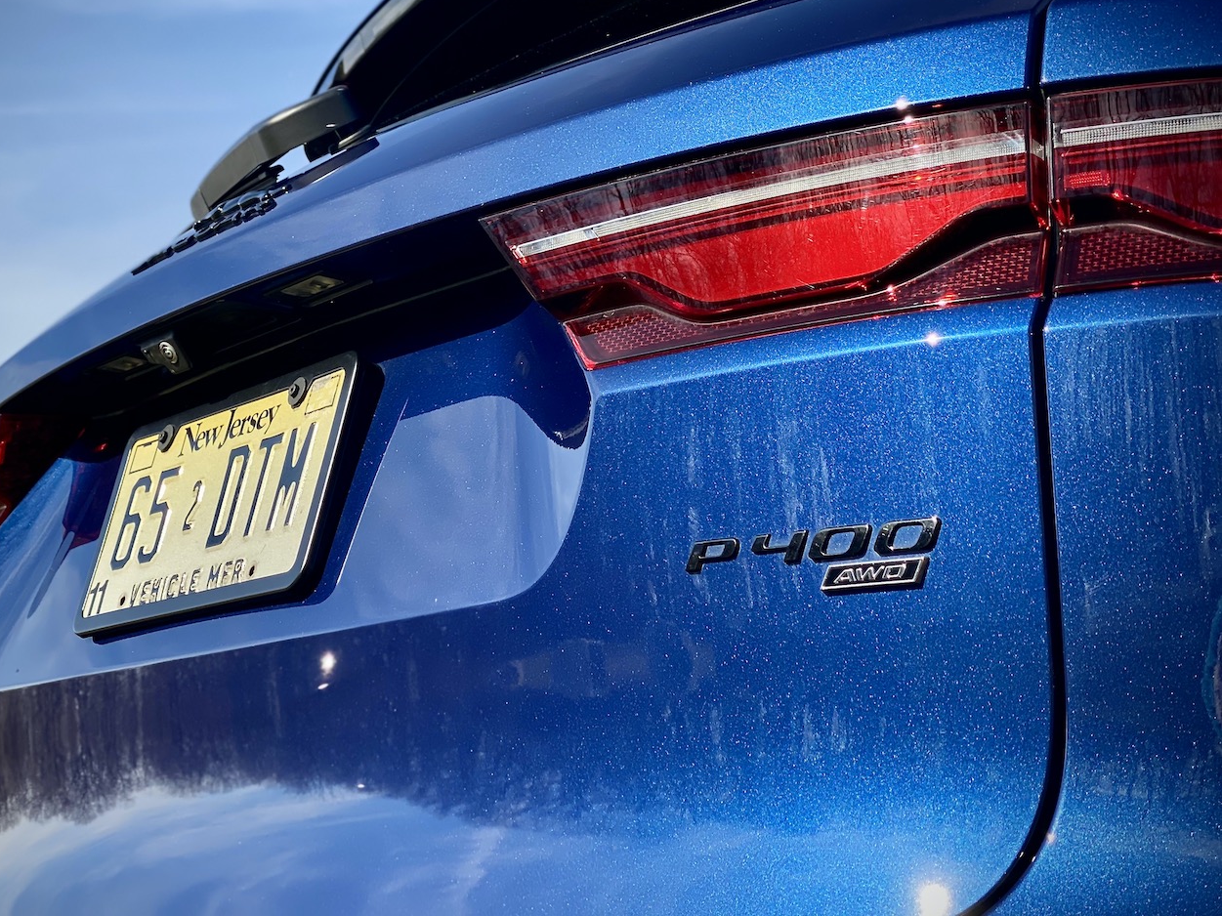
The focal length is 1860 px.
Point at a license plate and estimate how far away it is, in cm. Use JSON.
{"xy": [220, 502], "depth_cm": 130.7}
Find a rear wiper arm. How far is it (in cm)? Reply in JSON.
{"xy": [274, 145], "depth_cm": 157.0}
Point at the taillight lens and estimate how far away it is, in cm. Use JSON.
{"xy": [784, 237], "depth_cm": 103.0}
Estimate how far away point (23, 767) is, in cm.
142.0
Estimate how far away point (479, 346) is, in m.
1.201
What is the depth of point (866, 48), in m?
1.008
